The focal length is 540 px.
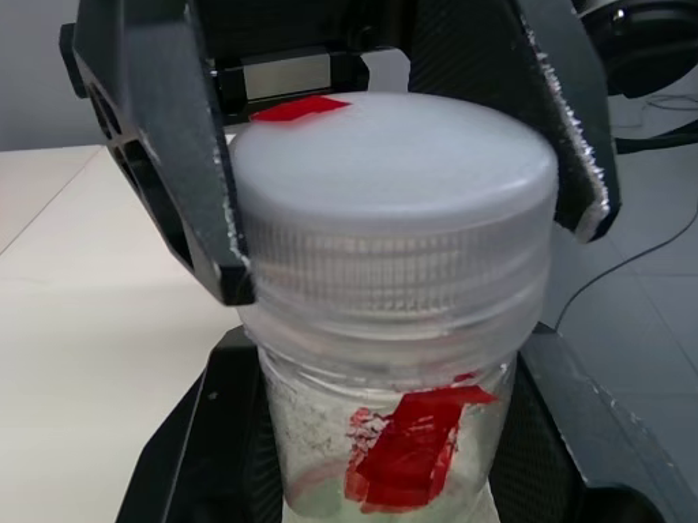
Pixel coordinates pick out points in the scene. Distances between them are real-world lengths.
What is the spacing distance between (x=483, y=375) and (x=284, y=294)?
0.077 ft

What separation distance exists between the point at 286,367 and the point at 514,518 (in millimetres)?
35

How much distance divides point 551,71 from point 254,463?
5.6 cm

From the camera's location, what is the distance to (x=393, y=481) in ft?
0.21

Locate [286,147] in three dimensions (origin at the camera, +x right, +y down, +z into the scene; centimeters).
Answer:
(-0.7, -1.3, 6.1)

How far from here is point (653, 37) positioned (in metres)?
0.21

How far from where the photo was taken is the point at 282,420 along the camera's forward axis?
2.47 inches

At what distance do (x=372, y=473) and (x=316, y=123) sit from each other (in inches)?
1.66

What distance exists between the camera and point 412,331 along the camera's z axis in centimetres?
5.3

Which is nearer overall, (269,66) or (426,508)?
(426,508)

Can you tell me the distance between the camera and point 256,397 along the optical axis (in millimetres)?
63

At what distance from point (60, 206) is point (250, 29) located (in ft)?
1.55

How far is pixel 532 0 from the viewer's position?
0.221ft

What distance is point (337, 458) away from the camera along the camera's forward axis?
0.206 ft

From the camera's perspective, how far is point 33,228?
0.47m

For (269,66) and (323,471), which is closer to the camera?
(323,471)

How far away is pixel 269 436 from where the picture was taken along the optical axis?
0.210ft

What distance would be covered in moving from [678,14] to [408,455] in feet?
0.72

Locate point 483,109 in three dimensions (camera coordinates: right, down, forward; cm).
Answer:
(1.5, -1.8, 6.3)

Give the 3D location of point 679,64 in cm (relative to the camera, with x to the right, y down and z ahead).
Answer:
(13.7, -8.2, 22.9)
